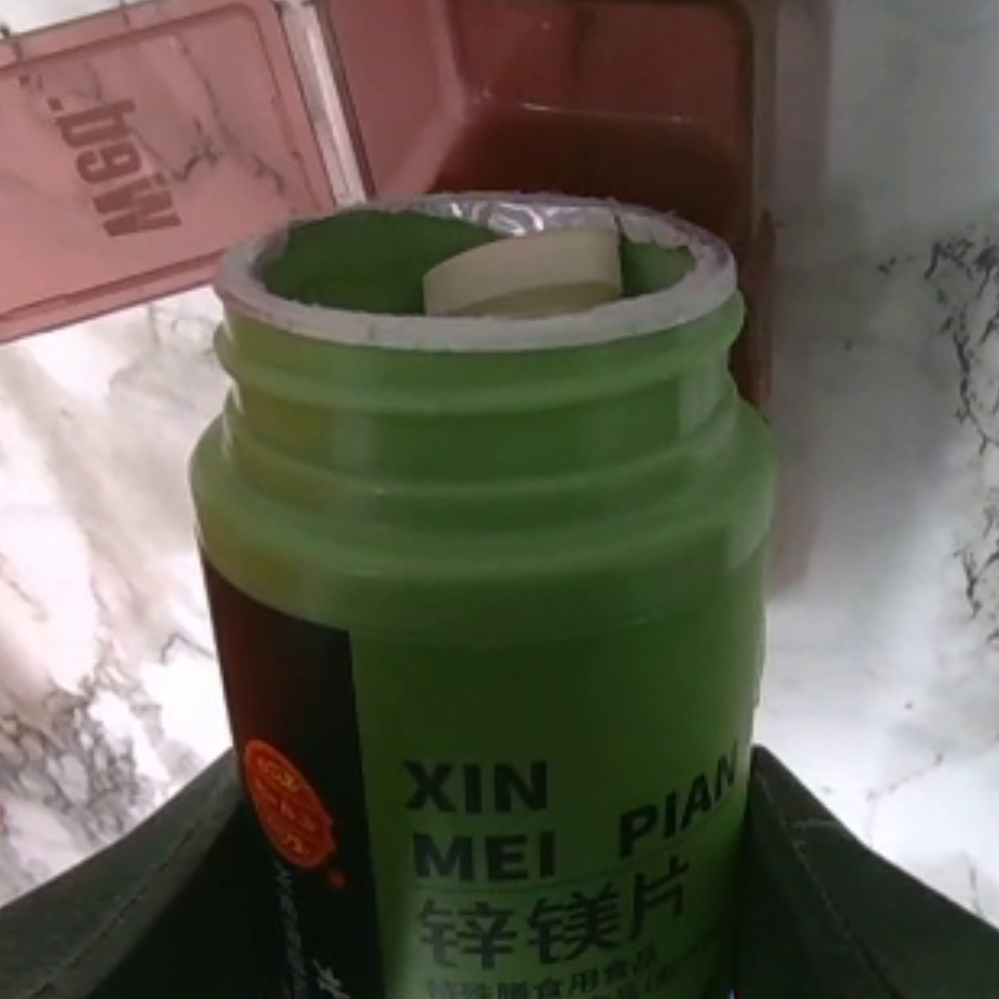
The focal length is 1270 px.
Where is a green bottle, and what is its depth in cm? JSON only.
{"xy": [483, 528], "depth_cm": 8.9}
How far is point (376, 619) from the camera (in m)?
0.091
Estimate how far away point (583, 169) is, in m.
0.117
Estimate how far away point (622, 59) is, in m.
0.103
